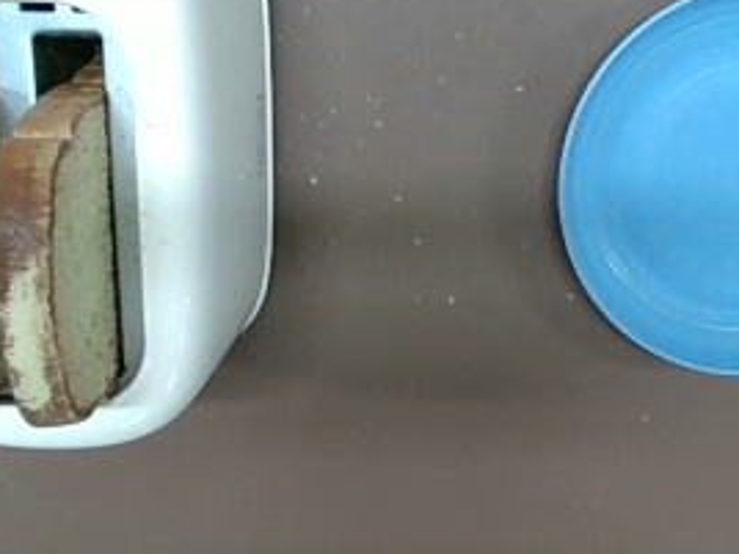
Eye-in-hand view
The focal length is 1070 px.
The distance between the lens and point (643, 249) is 545 mm.
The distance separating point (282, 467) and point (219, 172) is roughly 230 mm.
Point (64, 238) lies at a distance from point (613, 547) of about 382 mm.
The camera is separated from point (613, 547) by 599 mm.
